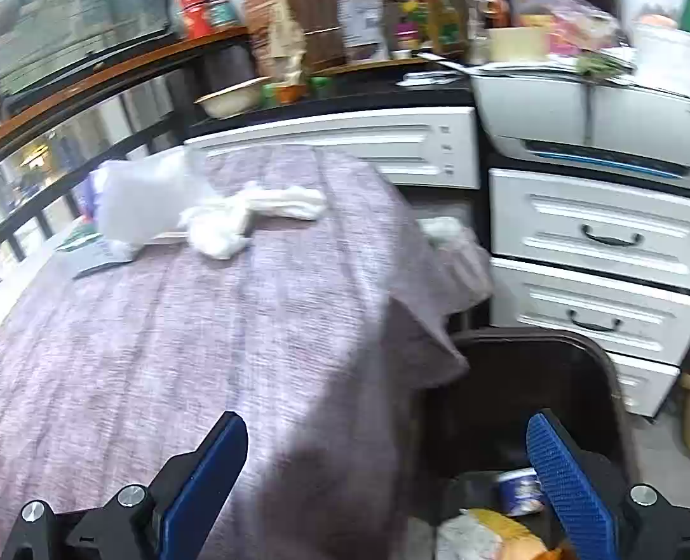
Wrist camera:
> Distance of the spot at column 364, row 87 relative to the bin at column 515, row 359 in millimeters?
About 585 mm
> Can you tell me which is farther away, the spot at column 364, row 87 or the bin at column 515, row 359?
The spot at column 364, row 87
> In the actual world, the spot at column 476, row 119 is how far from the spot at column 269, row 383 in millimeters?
About 548 mm
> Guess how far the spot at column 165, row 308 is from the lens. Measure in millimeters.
About 277 mm
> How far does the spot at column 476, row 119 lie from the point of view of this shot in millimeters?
About 568 mm
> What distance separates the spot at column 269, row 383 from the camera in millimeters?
About 192 mm
